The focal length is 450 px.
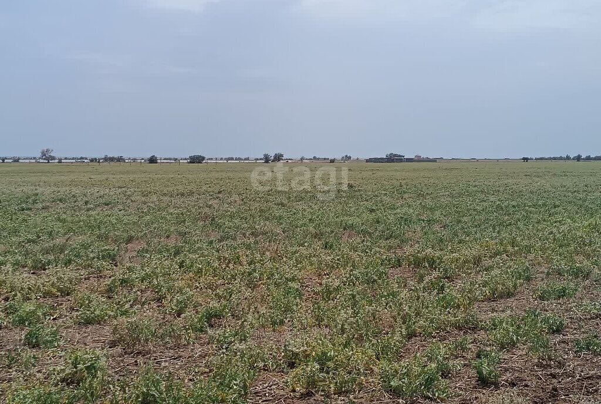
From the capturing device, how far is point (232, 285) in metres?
8.70

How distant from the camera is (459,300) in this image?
24.5 ft

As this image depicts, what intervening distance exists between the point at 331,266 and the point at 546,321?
4776 mm

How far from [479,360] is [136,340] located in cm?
435

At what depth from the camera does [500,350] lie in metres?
5.58

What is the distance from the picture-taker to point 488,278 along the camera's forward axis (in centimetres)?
873

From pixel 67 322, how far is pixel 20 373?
67.1 inches

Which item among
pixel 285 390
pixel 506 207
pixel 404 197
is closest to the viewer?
pixel 285 390

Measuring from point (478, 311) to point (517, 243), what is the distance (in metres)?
5.59

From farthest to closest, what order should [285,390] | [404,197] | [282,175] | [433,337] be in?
[282,175] > [404,197] > [433,337] > [285,390]

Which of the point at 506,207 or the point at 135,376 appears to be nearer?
the point at 135,376

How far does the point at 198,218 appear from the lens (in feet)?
59.2

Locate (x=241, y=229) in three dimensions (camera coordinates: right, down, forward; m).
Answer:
(-2.00, 0.93, 15.31)

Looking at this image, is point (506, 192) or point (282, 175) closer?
point (506, 192)

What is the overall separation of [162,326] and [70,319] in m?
1.58

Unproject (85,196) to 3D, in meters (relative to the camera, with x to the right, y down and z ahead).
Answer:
(-12.81, -0.33, 26.97)

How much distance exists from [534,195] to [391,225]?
15096 millimetres

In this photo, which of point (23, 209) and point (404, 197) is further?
point (404, 197)

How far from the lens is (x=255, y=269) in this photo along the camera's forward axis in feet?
32.1

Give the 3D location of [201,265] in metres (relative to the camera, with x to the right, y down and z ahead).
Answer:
(-2.22, 1.42, 10.14)

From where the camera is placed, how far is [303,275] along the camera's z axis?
9523 mm

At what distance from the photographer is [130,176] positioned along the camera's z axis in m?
54.8

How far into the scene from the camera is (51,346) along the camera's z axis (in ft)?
19.3
